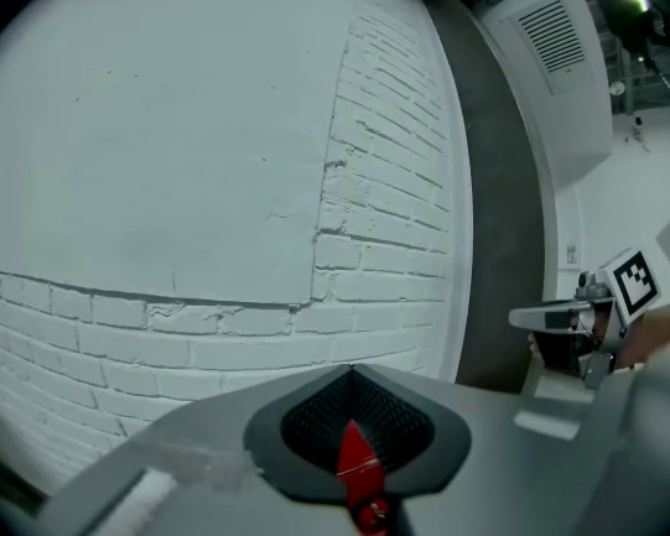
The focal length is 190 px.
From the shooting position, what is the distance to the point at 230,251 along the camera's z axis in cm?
26.8

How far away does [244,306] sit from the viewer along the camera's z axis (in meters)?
0.282

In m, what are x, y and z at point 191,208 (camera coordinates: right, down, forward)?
(-0.220, -0.090, 0.241)

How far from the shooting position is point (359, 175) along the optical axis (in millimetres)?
352

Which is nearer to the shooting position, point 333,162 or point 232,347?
point 232,347

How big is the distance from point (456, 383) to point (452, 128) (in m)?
0.820

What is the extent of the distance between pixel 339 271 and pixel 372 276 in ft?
0.237

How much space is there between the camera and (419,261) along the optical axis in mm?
422

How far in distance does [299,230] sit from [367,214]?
0.466 feet

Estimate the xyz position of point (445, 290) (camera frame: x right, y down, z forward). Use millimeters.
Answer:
(302, 62, 465)

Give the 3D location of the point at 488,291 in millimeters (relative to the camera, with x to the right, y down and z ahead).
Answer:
(413, 65, 414)

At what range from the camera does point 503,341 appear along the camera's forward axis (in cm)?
36.0

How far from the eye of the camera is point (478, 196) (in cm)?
44.5

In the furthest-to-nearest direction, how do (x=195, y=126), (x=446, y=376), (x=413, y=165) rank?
(x=446, y=376), (x=413, y=165), (x=195, y=126)

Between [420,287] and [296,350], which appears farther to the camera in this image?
[420,287]

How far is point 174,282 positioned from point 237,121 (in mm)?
285

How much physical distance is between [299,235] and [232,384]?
285 mm

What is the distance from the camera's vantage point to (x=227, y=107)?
0.243m

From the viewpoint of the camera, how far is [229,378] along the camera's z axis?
27.2 centimetres

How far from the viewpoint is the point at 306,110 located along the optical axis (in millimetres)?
298

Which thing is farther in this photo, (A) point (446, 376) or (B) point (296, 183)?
(A) point (446, 376)

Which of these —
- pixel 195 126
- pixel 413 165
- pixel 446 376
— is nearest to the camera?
pixel 195 126

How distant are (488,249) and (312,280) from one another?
473mm
